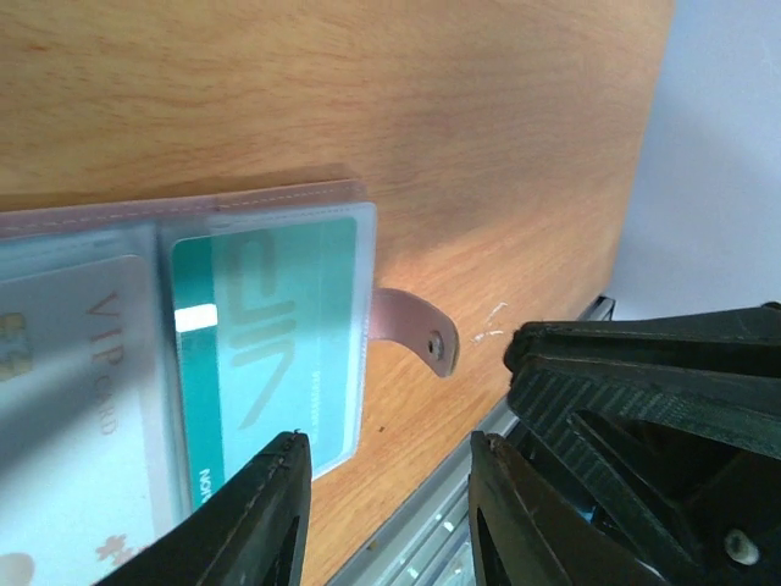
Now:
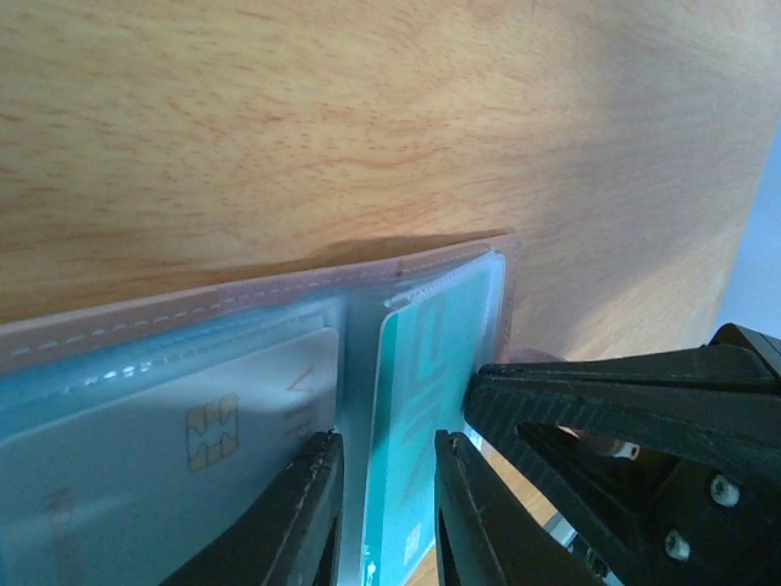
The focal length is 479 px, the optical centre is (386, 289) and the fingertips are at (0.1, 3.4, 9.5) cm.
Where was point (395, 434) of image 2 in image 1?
[222, 357]
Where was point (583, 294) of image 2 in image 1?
[451, 242]
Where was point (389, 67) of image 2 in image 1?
[176, 4]
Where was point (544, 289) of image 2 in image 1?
[403, 235]
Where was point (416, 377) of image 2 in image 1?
[242, 307]
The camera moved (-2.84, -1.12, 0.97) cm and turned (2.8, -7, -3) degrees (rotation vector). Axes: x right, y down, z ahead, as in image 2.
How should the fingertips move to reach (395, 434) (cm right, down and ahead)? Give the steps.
Match in image 1: (222, 357)
Lens distortion: small
Corrected for the turn = (222, 357) rotated by (-2.8, 7, 3) degrees = (280, 371)
Disparity in x = 280 - 395 = -115 px
Pixels from centre = 280 - 386 = -106 px
Depth = (focal length · move right - pixels from centre · move ahead) / disparity = (479 · (-2.84) - (-106) · 0.97) / (-115) = (-1360.36 - (-102.82)) / (-115) = -1257.54 / (-115) = 10.9 cm
Right of the camera = (x - centre x) · depth / focal length = (395 - 386) · 10.9 / 479 = 0.2 cm
Down from the camera = (y - centre y) · depth / focal length = (434 - 289) · 10.9 / 479 = 3.3 cm
From the fingertips = (right, down, depth) - fingertips = (0.2, 3.3, 10.9) - (0.1, 3.4, 9.5) = (0.1, -0.1, 1.4) cm
If I closed now, would that point be between the fingertips? maybe
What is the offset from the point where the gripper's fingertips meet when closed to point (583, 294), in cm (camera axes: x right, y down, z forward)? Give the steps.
Match in image 1: (451, 242)
Lens distortion: small
Corrected for the turn = (451, 242) rotated by (-2.8, 7, 3) degrees = (513, 270)
Disparity in x = 513 - 583 = -70 px
Pixels from centre = 513 - 386 = 127 px
Depth = (focal length · move right - pixels from centre · move ahead) / disparity = (479 · (-2.84) - 127 · 0.97) / (-70) = (-1360.36 - 123.19) / (-70) = -1483.55 / (-70) = 21.2 cm
Right of the camera = (x - centre x) · depth / focal length = (583 - 386) · 21.2 / 479 = 8.7 cm
Down from the camera = (y - centre y) · depth / focal length = (294 - 289) · 21.2 / 479 = 0.2 cm
From the fingertips = (right, down, depth) - fingertips = (8.7, 0.2, 21.2) - (0.1, 3.4, 9.5) = (8.6, -3.2, 11.7) cm
If I closed now, would that point be between the fingertips? no
